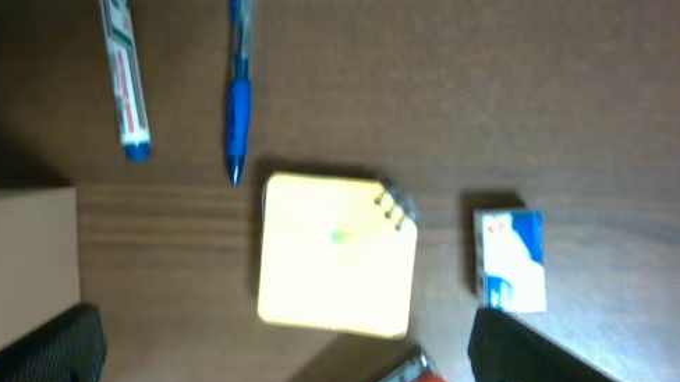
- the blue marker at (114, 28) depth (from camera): 244 millimeters
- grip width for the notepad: 79 millimeters
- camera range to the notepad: 239 millimeters
